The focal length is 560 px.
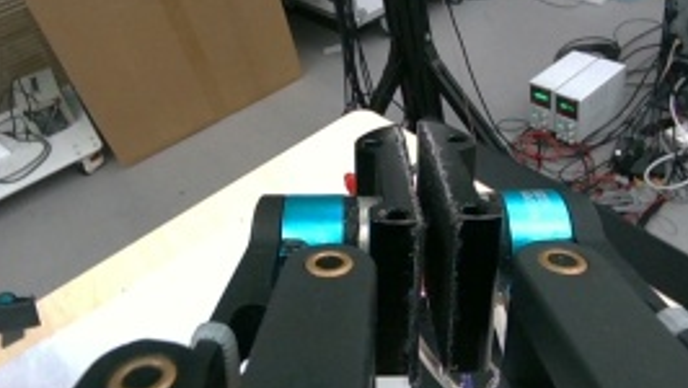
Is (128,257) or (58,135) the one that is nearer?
(128,257)

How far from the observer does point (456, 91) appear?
143.3 centimetres

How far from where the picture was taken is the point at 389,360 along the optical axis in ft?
0.29

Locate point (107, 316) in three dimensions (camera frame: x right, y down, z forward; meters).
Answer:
(-0.211, 0.109, 0.514)

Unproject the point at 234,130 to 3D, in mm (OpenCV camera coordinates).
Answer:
(-368, -216, 1890)

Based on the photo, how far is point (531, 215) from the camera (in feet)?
0.27

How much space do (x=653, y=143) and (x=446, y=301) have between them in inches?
59.50

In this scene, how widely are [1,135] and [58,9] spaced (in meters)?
0.69

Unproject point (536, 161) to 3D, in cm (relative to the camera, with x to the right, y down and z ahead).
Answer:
(51.0, -8.7, 147.7)

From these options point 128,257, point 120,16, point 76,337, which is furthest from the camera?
point 120,16

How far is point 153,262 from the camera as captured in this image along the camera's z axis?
581 mm

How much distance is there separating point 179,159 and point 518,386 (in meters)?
1.86

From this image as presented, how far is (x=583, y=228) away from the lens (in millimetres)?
82

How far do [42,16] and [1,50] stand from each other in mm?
726

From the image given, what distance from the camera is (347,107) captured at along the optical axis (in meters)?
1.31

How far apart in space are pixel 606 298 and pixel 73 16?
1.78 metres

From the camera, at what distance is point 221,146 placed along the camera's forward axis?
6.029 feet

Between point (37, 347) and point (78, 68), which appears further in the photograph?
point (78, 68)

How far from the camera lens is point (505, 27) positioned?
2040 mm

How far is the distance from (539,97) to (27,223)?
1.57 metres

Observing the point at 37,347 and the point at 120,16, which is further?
the point at 120,16

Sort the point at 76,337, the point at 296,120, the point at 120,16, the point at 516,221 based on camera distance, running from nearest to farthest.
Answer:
the point at 516,221, the point at 76,337, the point at 120,16, the point at 296,120

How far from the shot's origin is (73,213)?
1.75m
